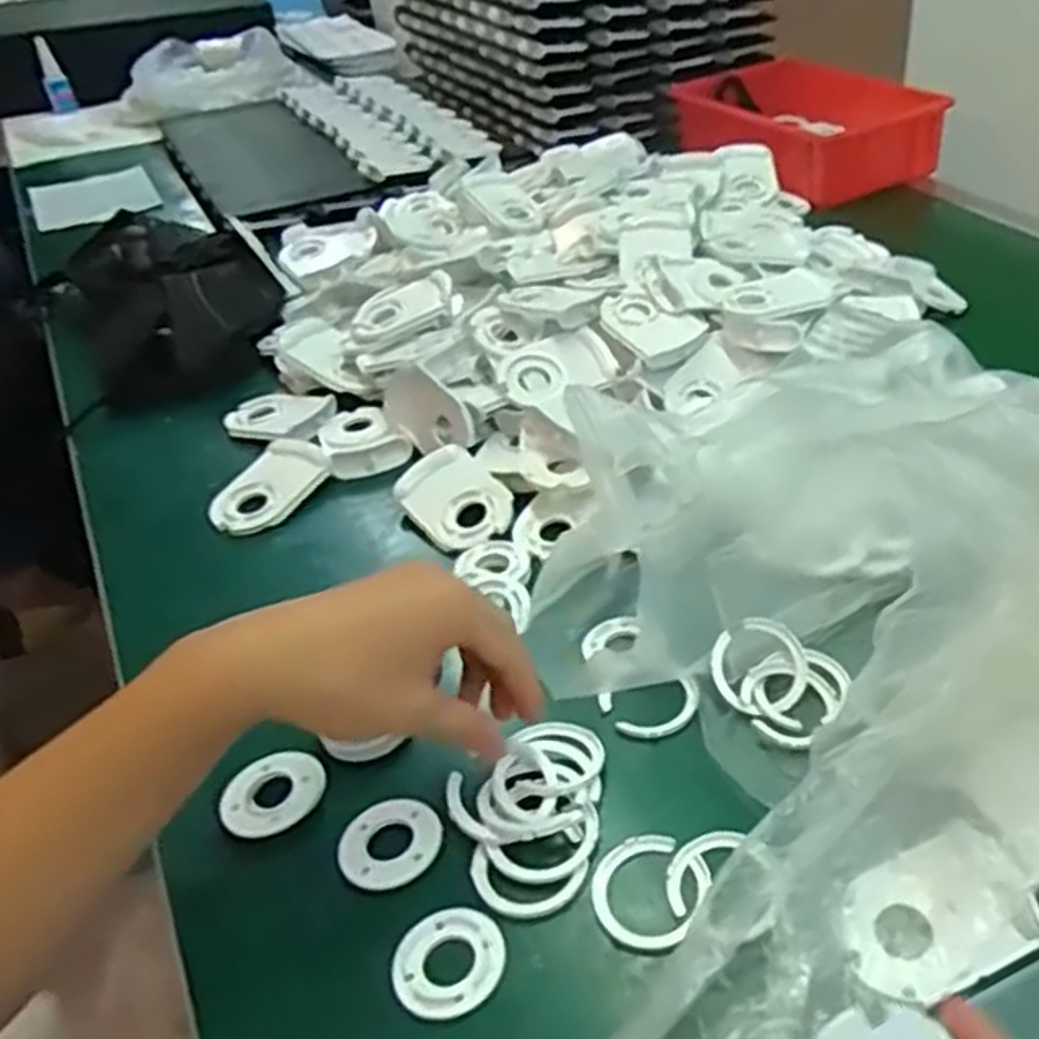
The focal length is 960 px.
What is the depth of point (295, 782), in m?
0.449
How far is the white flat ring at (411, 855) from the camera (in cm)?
43.3
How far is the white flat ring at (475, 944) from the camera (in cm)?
39.1
